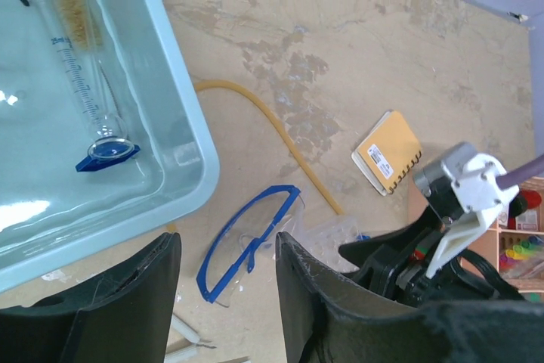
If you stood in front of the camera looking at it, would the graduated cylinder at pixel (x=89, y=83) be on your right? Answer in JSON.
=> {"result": "yes"}
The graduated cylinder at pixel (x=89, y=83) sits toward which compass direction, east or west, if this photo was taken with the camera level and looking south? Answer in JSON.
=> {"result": "east"}
